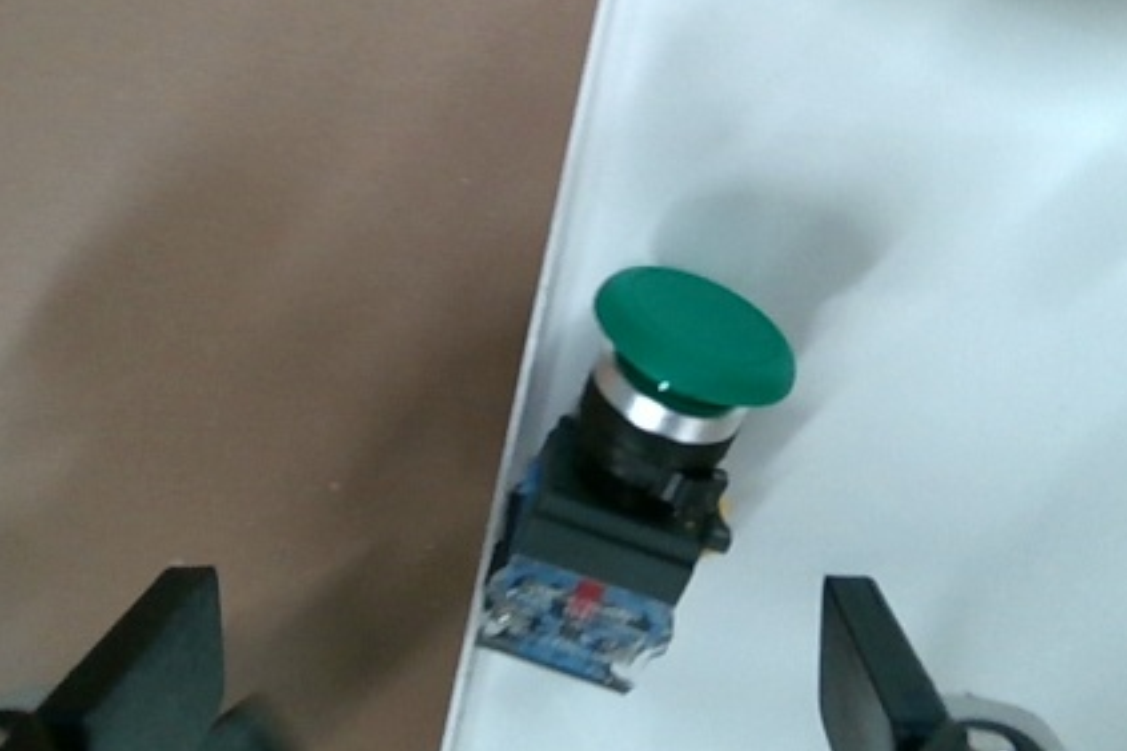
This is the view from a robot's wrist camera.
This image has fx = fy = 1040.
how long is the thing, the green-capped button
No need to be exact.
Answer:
In the real world, the longest dimension of the green-capped button is about 4 cm.
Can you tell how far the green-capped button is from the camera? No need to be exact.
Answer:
The green-capped button appears at a camera distance of 19 cm.
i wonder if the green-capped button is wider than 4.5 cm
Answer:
no
